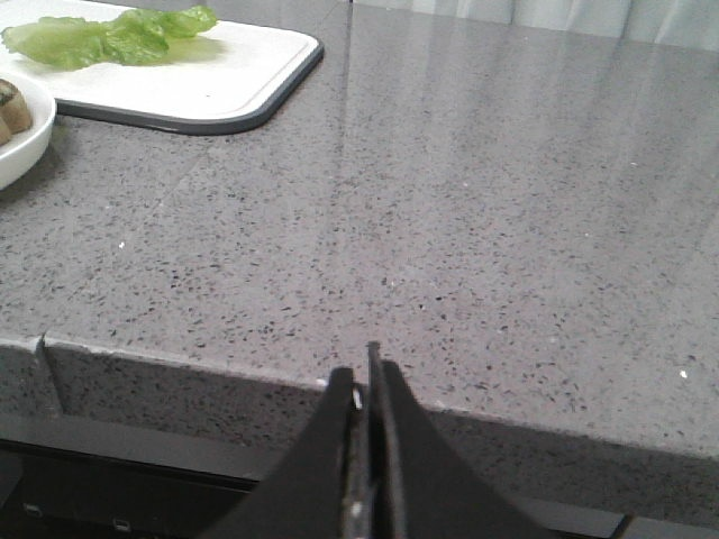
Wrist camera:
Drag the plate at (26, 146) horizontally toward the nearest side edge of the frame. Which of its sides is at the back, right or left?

Right

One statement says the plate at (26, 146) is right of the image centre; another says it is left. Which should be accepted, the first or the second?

The second

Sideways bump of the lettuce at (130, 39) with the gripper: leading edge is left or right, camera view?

Left

